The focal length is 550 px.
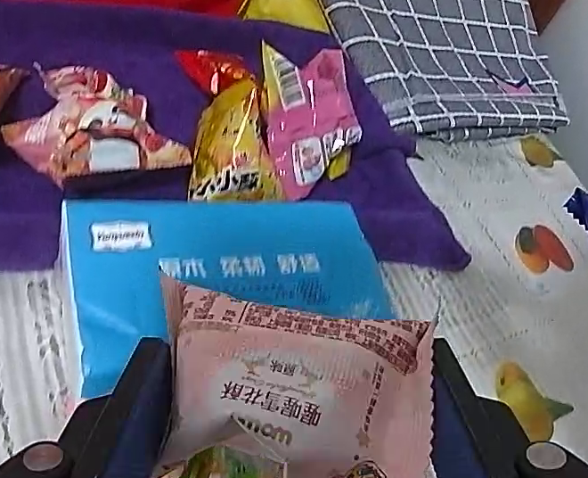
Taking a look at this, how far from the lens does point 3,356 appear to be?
0.770 feet

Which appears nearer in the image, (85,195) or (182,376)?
(182,376)

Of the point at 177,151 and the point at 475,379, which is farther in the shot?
the point at 475,379

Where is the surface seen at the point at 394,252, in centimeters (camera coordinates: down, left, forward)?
(1.0, -6.8, 36.7)

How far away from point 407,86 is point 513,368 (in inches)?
9.98

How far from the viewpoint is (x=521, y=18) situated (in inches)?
24.49

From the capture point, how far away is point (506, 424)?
8.5 cm

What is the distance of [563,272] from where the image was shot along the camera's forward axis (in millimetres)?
447

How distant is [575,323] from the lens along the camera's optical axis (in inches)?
16.16

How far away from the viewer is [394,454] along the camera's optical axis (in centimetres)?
10.8

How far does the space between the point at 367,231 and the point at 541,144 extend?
353 mm

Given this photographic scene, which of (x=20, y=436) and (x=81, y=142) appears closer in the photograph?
(x=20, y=436)

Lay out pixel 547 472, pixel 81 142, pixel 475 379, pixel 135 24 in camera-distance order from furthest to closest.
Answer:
pixel 135 24 → pixel 475 379 → pixel 81 142 → pixel 547 472

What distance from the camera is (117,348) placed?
0.670ft

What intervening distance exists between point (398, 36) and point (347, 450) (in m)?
0.46

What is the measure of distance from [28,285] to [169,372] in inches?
7.33

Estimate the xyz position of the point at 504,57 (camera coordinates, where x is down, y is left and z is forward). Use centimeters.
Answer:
(-21.3, -25.1, 59.1)

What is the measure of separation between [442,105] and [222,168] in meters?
0.25

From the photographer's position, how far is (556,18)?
0.68 meters

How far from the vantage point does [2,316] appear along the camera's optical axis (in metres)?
0.25

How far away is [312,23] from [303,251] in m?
0.28

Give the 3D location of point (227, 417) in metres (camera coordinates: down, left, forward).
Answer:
(0.035, 0.013, 0.104)

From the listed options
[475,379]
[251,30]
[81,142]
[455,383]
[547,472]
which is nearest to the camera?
[547,472]
